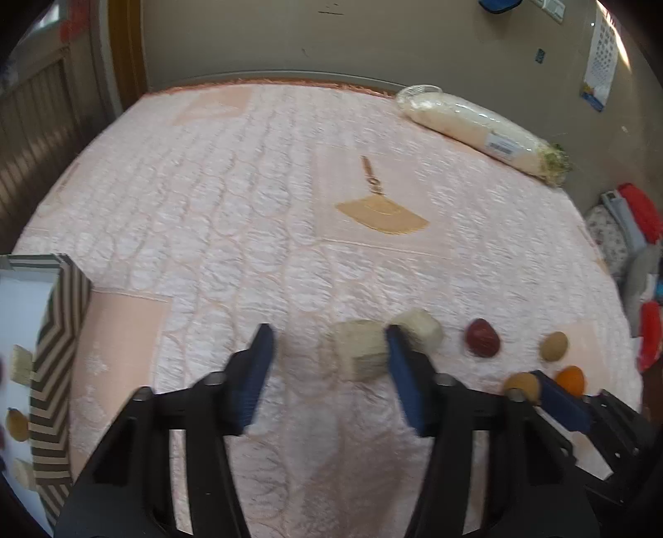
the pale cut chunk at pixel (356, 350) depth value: 11.1 centimetres.
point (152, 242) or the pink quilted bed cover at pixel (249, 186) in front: Point (152, 242).
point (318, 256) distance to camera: 16.2 centimetres.
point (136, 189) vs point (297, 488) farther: Point (136, 189).
